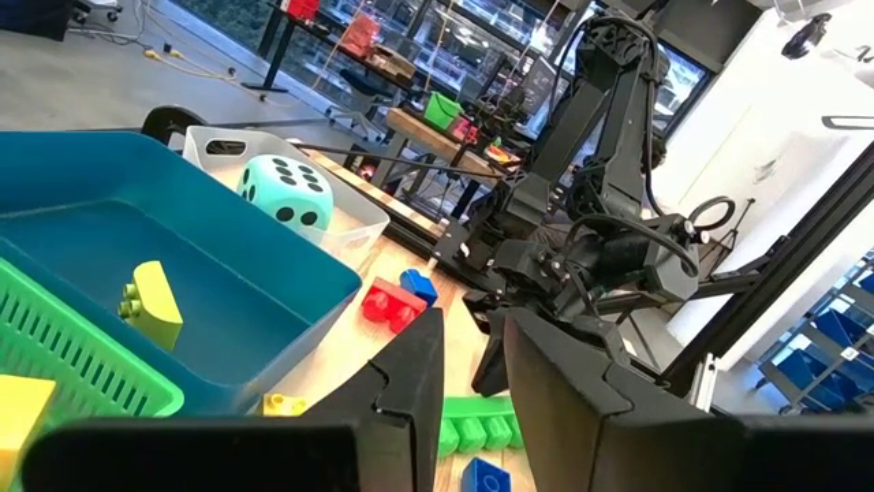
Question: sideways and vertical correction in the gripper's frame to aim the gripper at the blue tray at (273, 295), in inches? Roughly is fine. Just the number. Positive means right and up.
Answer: [-6, -5]

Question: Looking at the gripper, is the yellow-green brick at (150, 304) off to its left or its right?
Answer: left

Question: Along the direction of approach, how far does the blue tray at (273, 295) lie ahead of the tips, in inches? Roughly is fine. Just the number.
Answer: 11

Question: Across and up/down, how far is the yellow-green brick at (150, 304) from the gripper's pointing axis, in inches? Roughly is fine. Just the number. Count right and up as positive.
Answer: [-8, -3]

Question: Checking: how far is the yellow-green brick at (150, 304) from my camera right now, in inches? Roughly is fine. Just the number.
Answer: 11

